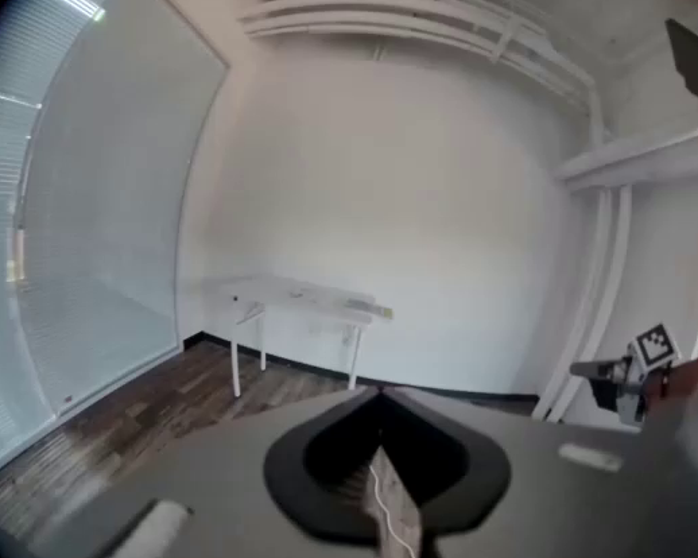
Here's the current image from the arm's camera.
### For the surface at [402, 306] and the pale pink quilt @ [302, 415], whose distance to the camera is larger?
Not visible.

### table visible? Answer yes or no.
Yes.

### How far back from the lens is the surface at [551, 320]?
Around 1.09 meters.

